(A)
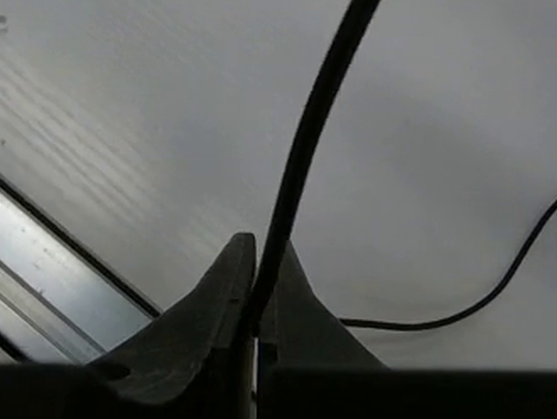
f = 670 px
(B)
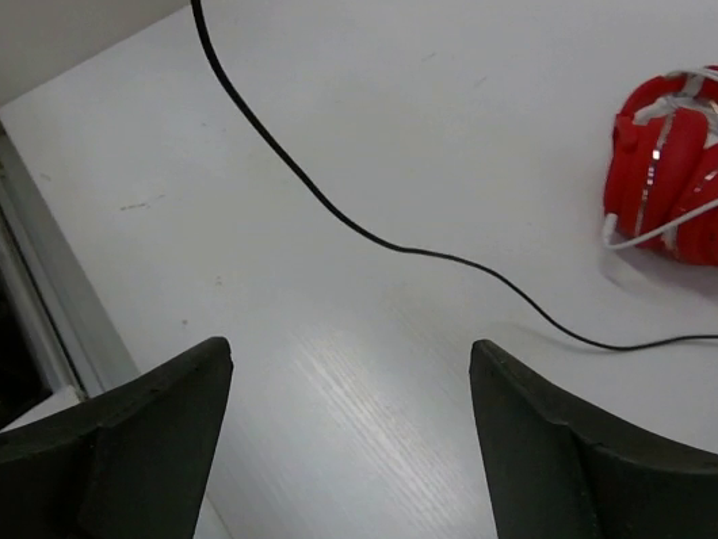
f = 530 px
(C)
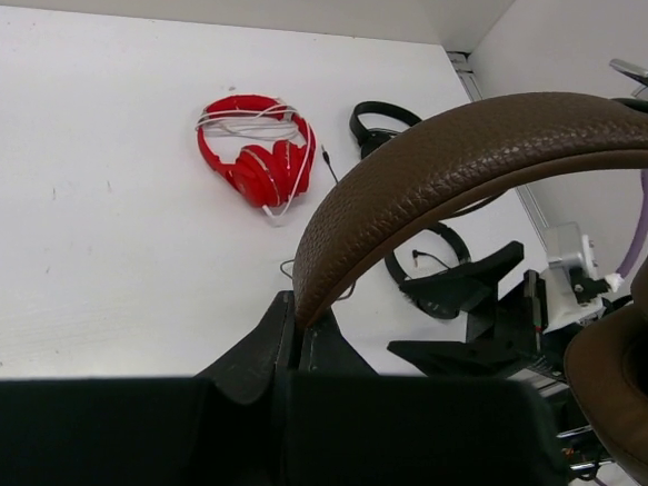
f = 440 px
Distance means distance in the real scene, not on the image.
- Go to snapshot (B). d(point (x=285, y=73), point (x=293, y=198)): 6.7 inches.
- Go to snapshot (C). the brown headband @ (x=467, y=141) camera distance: 3.8 inches.
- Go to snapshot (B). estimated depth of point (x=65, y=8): 23.0 inches.
